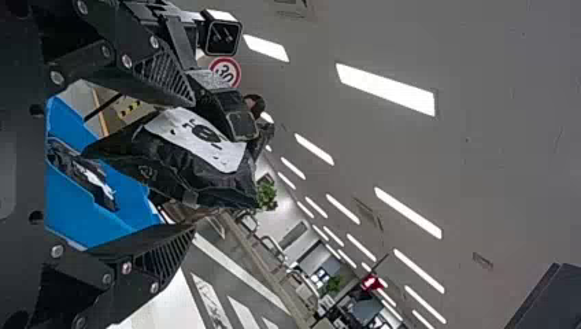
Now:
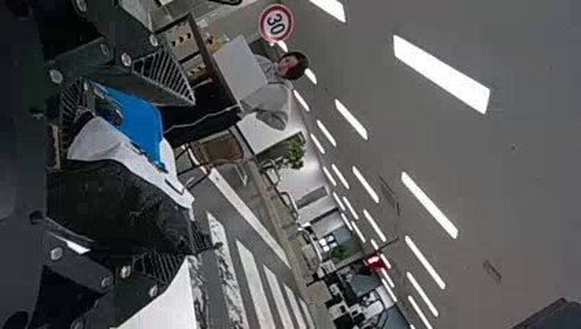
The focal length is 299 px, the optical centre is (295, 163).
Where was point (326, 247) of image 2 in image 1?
[319, 283]
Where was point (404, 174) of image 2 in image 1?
[378, 190]
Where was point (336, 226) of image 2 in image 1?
[324, 259]
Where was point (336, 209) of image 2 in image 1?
[319, 241]
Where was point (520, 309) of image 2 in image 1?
[518, 291]
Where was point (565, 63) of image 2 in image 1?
[486, 59]
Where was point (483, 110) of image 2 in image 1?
[432, 113]
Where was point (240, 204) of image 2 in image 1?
[223, 259]
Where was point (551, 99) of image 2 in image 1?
[485, 91]
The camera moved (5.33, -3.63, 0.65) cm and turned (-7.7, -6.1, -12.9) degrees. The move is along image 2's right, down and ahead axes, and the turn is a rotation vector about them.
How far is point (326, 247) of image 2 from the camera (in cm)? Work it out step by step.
Same point in image 1: (319, 283)
Lens distortion: small
Without the rotation = (319, 283) rotated by (7.7, 6.1, 12.9) degrees = (327, 245)
Shift in y = 245 - 247 = -2 px, too small to triangulate
Depth by eye ≈ 670.7 cm
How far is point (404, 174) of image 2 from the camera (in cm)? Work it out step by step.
Same point in image 1: (378, 190)
Lens distortion: small
Without the rotation = (378, 190) rotated by (7.7, 6.1, 12.9) degrees = (409, 172)
Shift in x = 409 - 404 = 5 px, too small to triangulate
Depth by eye ≈ 476.1 cm
